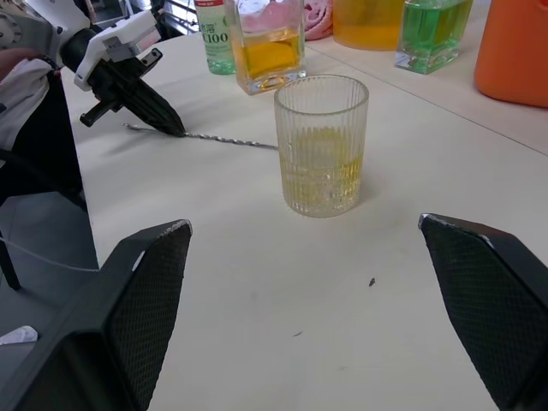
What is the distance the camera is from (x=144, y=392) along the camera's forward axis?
0.225 feet

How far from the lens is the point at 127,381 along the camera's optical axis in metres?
0.063

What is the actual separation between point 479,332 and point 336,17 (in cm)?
60.2

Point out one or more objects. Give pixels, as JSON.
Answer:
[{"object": "glass", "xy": [321, 145]}]

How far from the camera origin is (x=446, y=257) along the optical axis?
0.090 meters

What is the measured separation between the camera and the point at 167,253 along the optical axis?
3.28 inches

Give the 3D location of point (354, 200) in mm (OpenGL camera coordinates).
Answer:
(68, 3, -281)

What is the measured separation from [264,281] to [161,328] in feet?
0.524

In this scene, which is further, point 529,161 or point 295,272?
point 529,161

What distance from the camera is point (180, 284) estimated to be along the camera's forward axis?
3.78 inches

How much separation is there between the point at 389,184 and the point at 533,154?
0.146 m

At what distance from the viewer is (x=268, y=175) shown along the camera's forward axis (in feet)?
1.067

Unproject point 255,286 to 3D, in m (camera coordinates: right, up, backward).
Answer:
(-0.012, -0.057, -0.233)

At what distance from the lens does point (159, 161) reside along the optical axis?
35.8cm

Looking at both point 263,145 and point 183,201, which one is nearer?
point 183,201

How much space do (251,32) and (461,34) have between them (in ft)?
1.012

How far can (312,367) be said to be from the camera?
0.622 feet

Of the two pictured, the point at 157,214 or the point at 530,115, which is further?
the point at 530,115
